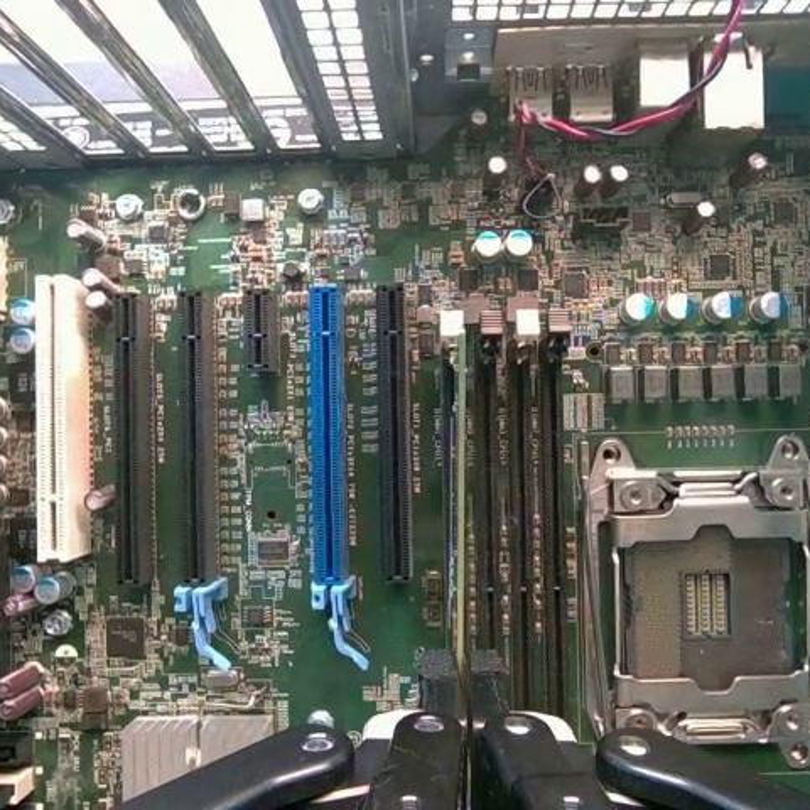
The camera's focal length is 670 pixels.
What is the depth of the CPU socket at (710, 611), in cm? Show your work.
Real span ~ 8.4 cm
Opposite edges: (708, 469), (713, 743)
Span in the image = sqrt((713 - 708)**2 + (743 - 469)**2) = 274 px
Depth = focal length * real span / span in the image = 670 * 8.4 / 274 = 20.5 cm
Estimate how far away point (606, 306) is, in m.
0.211
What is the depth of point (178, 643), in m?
0.209
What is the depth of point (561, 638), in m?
0.206
